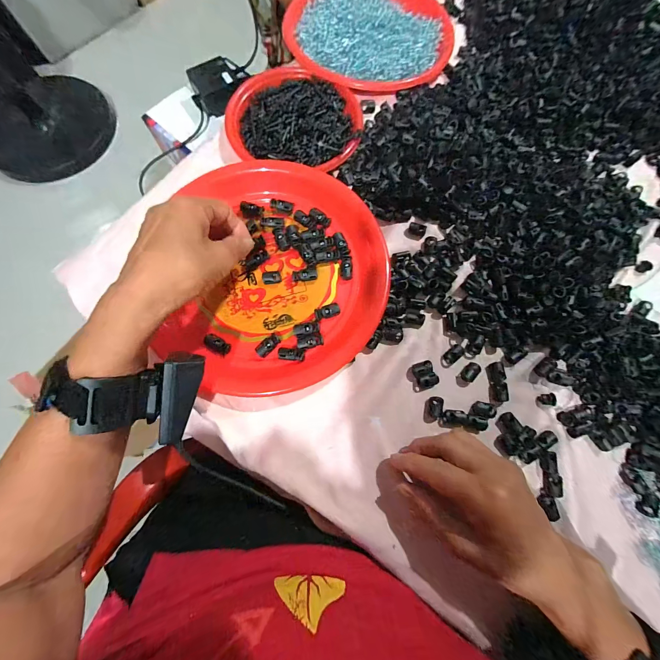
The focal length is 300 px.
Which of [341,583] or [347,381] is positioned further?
[347,381]

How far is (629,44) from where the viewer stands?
369mm

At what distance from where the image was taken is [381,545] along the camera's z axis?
268 mm

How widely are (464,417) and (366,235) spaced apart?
0.704 feet

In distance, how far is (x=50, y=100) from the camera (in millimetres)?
913

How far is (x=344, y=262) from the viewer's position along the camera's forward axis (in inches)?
13.27

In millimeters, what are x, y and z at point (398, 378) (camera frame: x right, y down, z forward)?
(70, 50, 314)

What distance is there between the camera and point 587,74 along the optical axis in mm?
374

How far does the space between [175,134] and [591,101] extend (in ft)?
2.13

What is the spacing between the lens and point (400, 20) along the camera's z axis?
402 mm

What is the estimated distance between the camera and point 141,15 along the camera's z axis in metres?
1.08

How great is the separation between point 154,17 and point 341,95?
1271 millimetres

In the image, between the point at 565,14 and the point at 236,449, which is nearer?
the point at 236,449

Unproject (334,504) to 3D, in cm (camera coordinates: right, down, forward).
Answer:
(0.4, 15.7, 27.4)

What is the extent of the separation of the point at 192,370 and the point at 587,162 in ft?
1.67

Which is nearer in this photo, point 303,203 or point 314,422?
point 314,422

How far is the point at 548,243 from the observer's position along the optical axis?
0.33m

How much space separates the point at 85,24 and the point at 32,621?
1561 millimetres

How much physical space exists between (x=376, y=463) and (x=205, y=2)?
1.68m

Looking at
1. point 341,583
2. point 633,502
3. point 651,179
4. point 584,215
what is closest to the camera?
point 341,583

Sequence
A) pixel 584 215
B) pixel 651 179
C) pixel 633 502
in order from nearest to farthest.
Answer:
pixel 633 502
pixel 584 215
pixel 651 179

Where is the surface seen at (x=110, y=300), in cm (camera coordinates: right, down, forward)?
(-14.2, -1.9, 19.7)

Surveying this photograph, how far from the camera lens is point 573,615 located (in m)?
0.20
